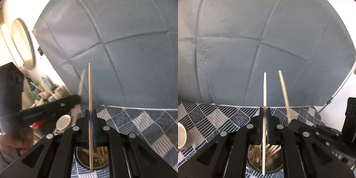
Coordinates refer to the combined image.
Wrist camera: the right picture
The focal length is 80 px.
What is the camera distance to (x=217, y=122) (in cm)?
29.7

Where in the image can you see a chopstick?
(264, 89)

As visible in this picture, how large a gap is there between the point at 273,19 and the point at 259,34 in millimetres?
63

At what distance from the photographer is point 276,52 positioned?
9.79 inches

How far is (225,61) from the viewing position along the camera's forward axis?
22.7 centimetres

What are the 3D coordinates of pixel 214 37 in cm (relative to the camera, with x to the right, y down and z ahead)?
(-14.3, -14.2, 16.7)

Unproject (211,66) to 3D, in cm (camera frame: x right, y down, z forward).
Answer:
(-17.9, -7.3, 22.4)

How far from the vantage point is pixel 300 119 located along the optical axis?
0.489 meters

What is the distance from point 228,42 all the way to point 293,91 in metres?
0.353

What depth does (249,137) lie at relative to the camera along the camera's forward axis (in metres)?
0.067

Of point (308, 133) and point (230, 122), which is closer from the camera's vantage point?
point (308, 133)

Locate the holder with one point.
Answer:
[273,161]

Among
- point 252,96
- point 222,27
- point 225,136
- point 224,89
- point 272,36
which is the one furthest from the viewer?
point 252,96

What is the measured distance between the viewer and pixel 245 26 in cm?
17.3

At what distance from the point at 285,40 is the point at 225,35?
0.583 feet

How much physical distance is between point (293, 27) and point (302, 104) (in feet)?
1.592

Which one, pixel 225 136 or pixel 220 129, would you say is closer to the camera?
pixel 225 136

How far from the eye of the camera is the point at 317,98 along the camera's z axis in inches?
22.39

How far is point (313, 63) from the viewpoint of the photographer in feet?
1.024
